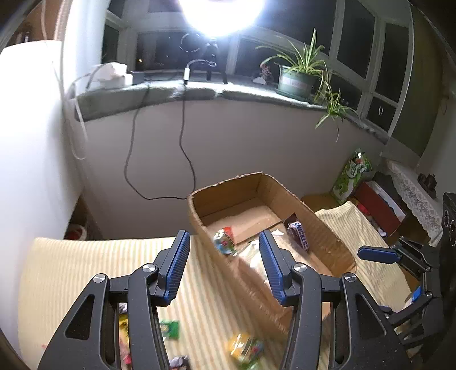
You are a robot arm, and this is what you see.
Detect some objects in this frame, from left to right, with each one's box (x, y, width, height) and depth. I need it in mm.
1. green candy wrapper: [160, 320, 19, 19], 158 mm
2. cardboard box: [188, 172, 168, 166], 351 mm
3. colorful snack packet: [213, 227, 22, 28], 253 mm
4. clear plastic bag: [237, 239, 31, 43], 232 mm
5. potted spider plant: [256, 28, 71, 72], 486 mm
6. potted spider plant: [315, 80, 44, 62], 394 mm
7. green plastic bag: [331, 149, 41, 56], 722 mm

